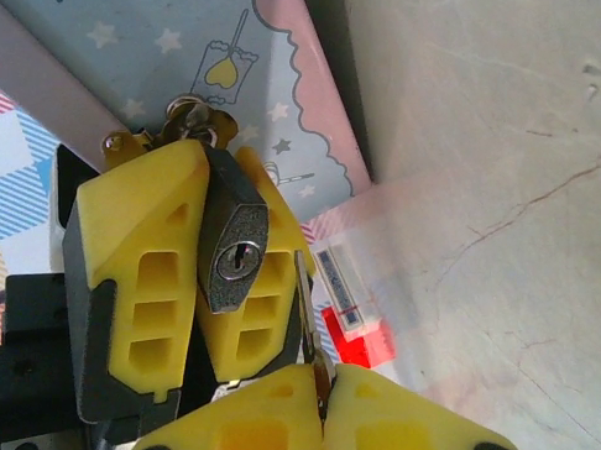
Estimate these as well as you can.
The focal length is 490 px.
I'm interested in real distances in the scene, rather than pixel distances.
Prompt: Checking: how far is the spot at pixel (443, 392) from the spot at pixel (146, 449)?
Response: about 8.1 inches

Prompt: Checking: how far is the spot at pixel (388, 429) from the spot at pixel (518, 318)?
Response: about 2.5 inches

Prompt: Checking: how far is the spot at pixel (297, 434) from the spot at pixel (591, 183)?
Response: about 2.3 inches

Prompt: Report the depth value at the spot at pixel (297, 434).
Response: about 2.7 inches

Prompt: Where along the depth axis is the spot at pixel (518, 318), counting from the camera?
Response: about 4.7 inches

